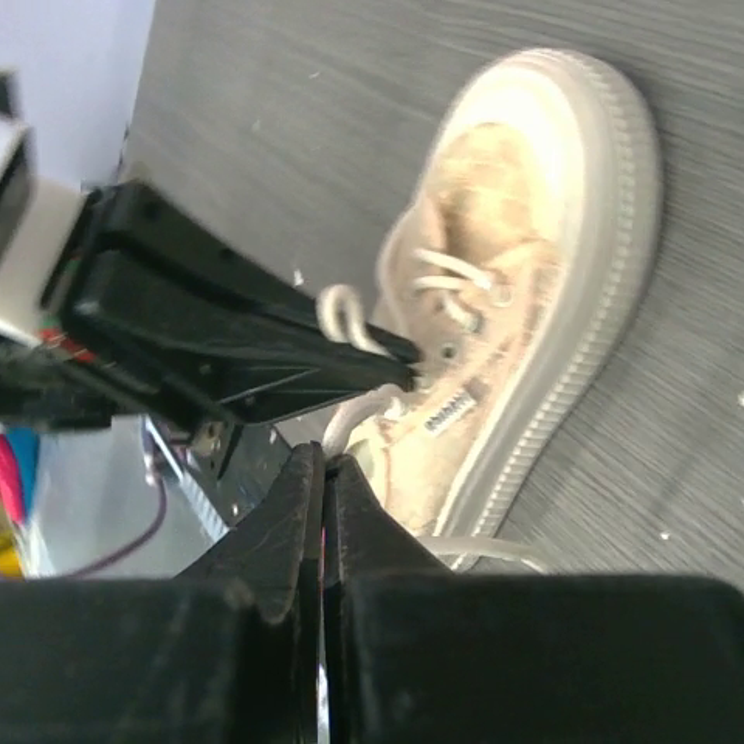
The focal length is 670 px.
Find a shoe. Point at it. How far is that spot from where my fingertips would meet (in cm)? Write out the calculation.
Where the fingertips would meet: at (325, 462), depth ≈ 14.9 cm
Shoe: at (518, 247), depth ≈ 25.2 cm
Ahead = object depth − fingertip depth = 25.2 − 14.9 = 10.3 cm
Right of the fingertips ≈ 7.1 cm
Down from the fingertips ≈ -6.8 cm
Straight-line distance = √(ahead² + right² + down²) = √(10.3² + 7.1² + (-6.8)²) = 14.2 cm
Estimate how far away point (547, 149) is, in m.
0.24
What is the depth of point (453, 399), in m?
0.27
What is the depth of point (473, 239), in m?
0.28
